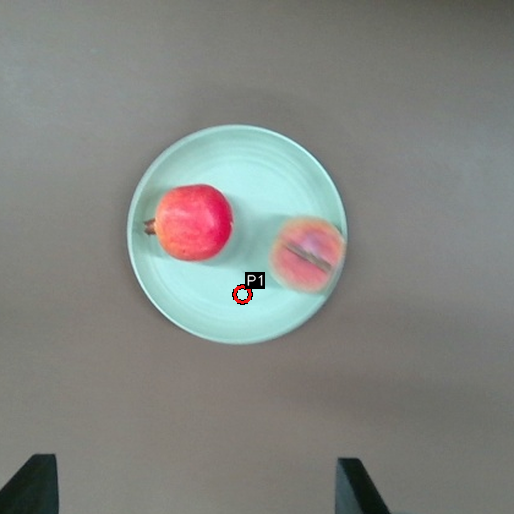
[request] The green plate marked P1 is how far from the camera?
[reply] Roughly 52.5 cm.
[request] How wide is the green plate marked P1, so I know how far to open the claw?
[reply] Roughly 23.3 cm.
